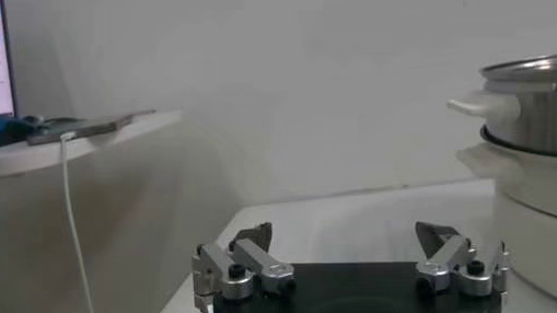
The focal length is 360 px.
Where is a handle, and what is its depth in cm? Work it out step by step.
Position in the image: (494, 106)
Endpoints: (448, 101), (520, 110)
Span in pixels = √((520 − 448)² + (110 − 101)²) = 73 px
Physical span ≈ 7.0 cm
Distance from the camera = focal length × physical span ÷ span in pixels = 360 × 7.0 ÷ 73 = 34.5 cm
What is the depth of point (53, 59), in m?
0.71
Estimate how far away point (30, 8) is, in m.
0.69
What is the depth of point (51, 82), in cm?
72.2
